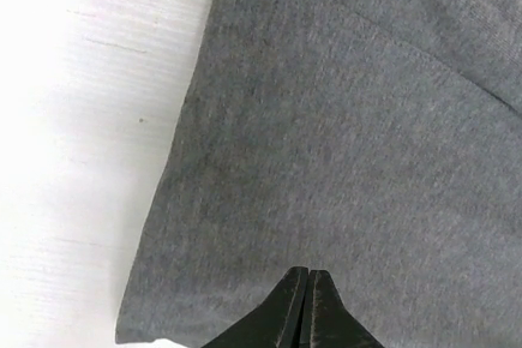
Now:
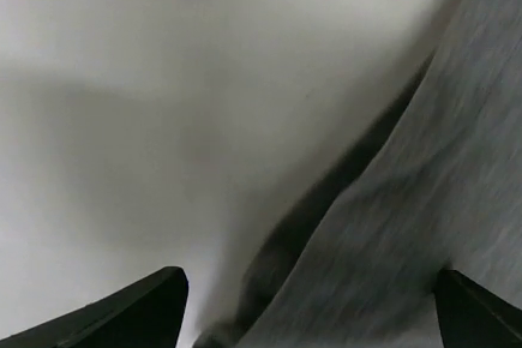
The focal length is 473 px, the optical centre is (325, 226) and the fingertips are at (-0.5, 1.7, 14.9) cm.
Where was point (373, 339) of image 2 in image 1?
[219, 287]
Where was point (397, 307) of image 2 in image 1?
[226, 261]
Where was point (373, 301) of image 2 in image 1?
[207, 255]
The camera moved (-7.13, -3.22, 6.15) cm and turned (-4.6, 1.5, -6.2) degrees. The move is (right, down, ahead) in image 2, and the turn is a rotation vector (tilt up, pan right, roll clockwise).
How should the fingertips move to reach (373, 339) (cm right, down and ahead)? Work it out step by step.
Same point in image 1: (219, 287)
Lens distortion: small
With the camera's turn undone = (219, 287) rotated by (4.6, -1.5, 6.2) degrees = (203, 237)
Shift in x = 203 - 373 = -170 px
Pixels from centre = 203 - 325 = -122 px
Depth = (focal length · move right - pixels from centre · move ahead) / shift = (473 · (-7.13) - (-122) · 6.15) / (-170) = (-3372.49 - (-750.3)) / (-170) = -2622.19 / (-170) = 15.4 cm
Right of the camera = (x - centre x) · depth / focal length = (373 - 325) · 15.4 / 473 = 1.6 cm
Down from the camera = (y - centre y) · depth / focal length = (339 - 226) · 15.4 / 473 = 3.7 cm
Offset = (right, down, depth) - fingertips = (1.6, 3.7, 15.4) - (-0.5, 1.7, 14.9) = (2.1, 2.0, 0.5) cm
Is that point where the fingertips would close? maybe
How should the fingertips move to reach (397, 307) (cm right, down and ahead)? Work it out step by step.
Same point in image 1: (226, 261)
Lens distortion: small
With the camera's turn undone = (226, 261) rotated by (4.6, -1.5, 6.2) degrees = (212, 212)
Shift in x = 212 - 397 = -185 px
Pixels from centre = 212 - 325 = -113 px
Depth = (focal length · move right - pixels from centre · move ahead) / shift = (473 · (-7.13) - (-113) · 6.15) / (-185) = (-3372.49 - (-694.95)) / (-185) = -2677.54 / (-185) = 14.5 cm
Right of the camera = (x - centre x) · depth / focal length = (397 - 325) · 14.5 / 473 = 2.2 cm
Down from the camera = (y - centre y) · depth / focal length = (307 - 226) · 14.5 / 473 = 2.5 cm
Offset = (right, down, depth) - fingertips = (2.2, 2.5, 14.5) - (-0.5, 1.7, 14.9) = (2.7, 0.8, -0.4) cm
Is that point where the fingertips would close? maybe
